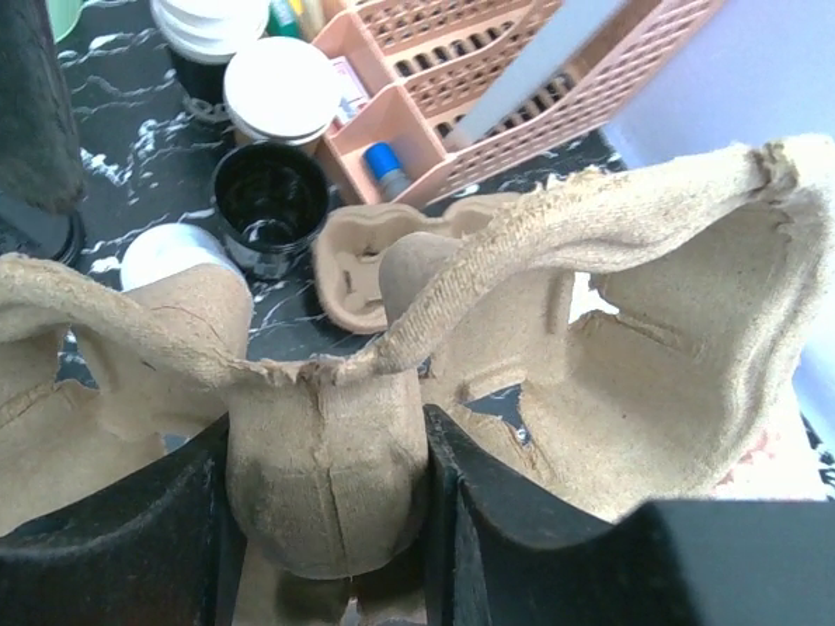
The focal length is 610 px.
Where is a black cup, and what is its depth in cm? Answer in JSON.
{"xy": [270, 178], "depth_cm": 48.6}
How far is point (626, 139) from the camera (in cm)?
65.6
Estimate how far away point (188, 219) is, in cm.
53.8
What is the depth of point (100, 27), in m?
0.571
